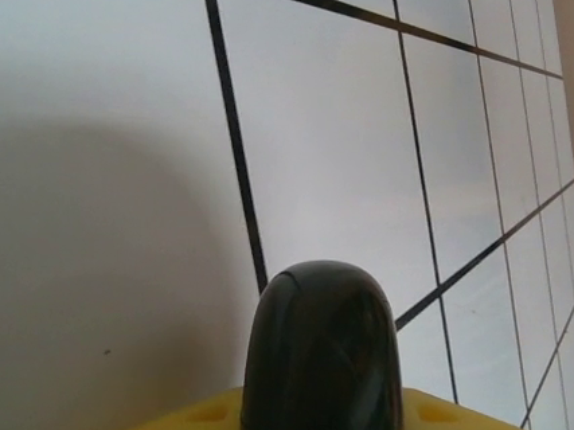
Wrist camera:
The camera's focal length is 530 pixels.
closest to cam between the spot at (463,245) and the spot at (268,382)? spot at (268,382)
quick q: the spot at (416,66) under 500 millimeters from the cam? Yes or no? yes
What's the distance from my viewpoint to the spot at (533,47)? [millimetres] Digits only. 394
